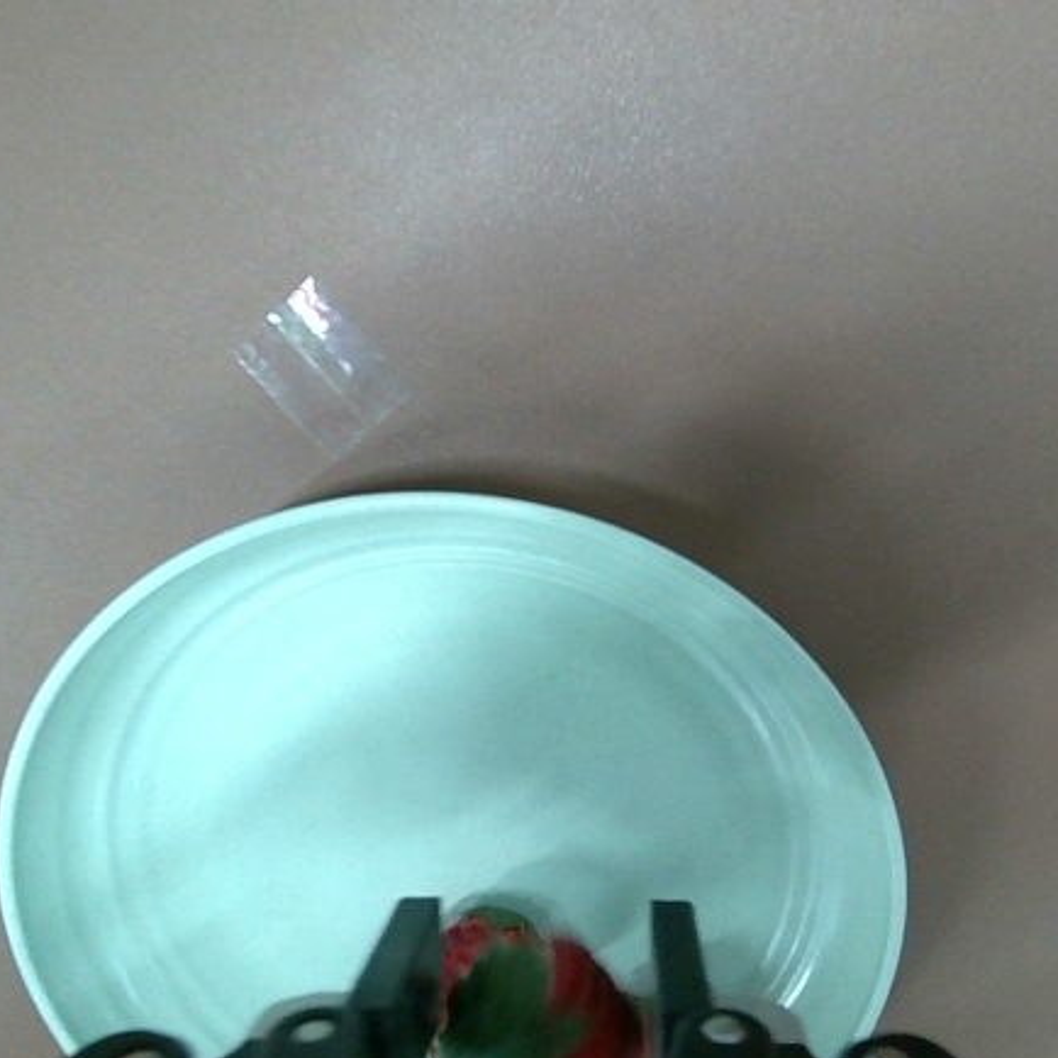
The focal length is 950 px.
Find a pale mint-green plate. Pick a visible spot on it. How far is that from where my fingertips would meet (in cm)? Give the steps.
Where the fingertips would meet: pixel (543, 952), depth ≈ 16.4 cm
Pale mint-green plate: pixel (369, 700), depth ≈ 21.4 cm
Ahead = object depth - fingertip depth = 21.4 - 16.4 = 5.0 cm
Right of the fingertips ≈ -4.2 cm
Down from the fingertips ≈ -3.8 cm
Distance = √(ahead² + right² + down²) = √(5.0² + (-4.2)² + (-3.8)²) = 7.6 cm
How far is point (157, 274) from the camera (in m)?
0.19
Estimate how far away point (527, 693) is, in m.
0.21
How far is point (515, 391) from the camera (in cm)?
19.5
